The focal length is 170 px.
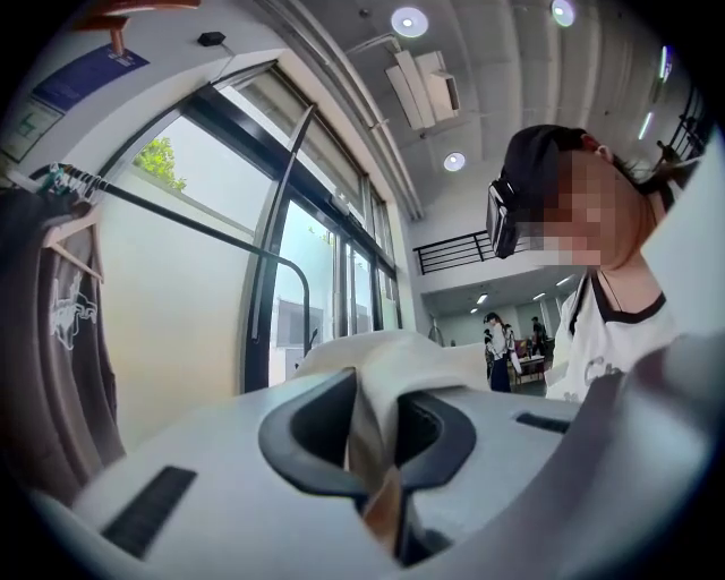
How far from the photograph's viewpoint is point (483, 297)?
463.3 centimetres

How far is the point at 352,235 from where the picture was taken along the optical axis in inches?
80.95

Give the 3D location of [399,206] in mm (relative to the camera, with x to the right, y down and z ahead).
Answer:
(986, -1992, 4134)

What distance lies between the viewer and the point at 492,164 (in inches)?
158.21

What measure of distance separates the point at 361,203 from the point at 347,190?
0.45m

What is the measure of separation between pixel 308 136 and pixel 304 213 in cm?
155.2

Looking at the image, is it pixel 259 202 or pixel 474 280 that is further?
pixel 474 280

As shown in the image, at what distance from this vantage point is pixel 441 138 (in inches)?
138.24

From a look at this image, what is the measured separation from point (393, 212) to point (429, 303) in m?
2.70

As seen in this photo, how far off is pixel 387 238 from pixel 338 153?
6.436ft

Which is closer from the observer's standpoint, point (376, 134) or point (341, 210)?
point (341, 210)

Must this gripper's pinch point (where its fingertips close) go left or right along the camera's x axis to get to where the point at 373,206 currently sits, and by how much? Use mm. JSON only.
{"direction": "right", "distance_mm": 245}

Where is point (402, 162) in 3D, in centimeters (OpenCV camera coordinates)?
(90.7, -264.4, 321.2)

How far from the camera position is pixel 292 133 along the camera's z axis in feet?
4.70

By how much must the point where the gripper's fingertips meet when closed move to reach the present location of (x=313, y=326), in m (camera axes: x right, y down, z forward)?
(-0.367, 0.270, 1.128)

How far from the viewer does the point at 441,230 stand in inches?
175.49

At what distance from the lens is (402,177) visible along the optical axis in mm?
3672

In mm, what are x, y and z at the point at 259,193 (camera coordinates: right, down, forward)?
(-744, -670, 1068)

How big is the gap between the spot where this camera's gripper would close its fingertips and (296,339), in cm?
111.0

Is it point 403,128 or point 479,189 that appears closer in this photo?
point 403,128

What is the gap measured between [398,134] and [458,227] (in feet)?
9.50

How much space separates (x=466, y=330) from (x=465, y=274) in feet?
6.88

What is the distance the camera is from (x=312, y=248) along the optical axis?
1417 mm

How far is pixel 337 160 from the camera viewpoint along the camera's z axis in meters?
2.57

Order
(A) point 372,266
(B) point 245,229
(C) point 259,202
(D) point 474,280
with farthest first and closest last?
(D) point 474,280 → (A) point 372,266 → (C) point 259,202 → (B) point 245,229

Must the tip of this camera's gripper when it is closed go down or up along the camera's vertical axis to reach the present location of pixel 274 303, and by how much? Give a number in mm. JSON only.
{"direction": "down", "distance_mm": 66}

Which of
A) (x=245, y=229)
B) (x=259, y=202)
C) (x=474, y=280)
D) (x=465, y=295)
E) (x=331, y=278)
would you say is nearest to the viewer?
(x=245, y=229)
